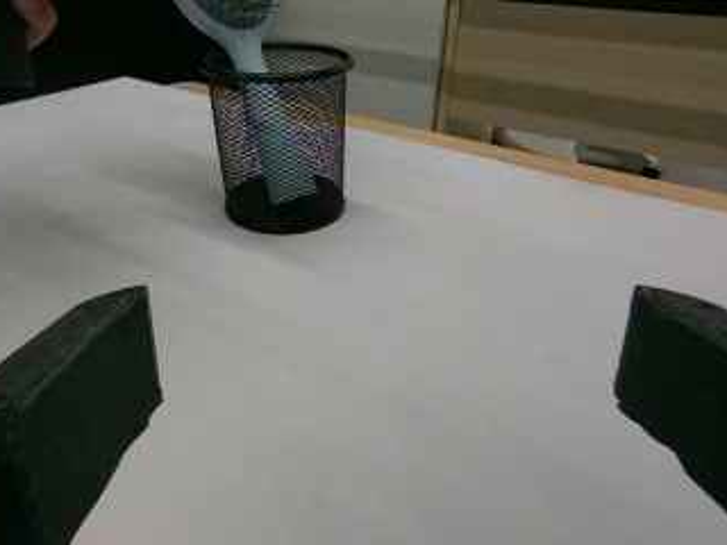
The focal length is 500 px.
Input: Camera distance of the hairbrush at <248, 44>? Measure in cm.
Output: The depth is 29.6 cm.
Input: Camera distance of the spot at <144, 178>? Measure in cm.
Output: The depth is 37.3 cm.
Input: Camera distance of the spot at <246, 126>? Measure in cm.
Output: The depth is 27.3 cm.
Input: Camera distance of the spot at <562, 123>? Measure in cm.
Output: The depth is 138.3 cm.
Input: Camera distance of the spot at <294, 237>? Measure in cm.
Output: The depth is 30.7 cm.
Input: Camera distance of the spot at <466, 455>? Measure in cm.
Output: The depth is 18.2 cm.
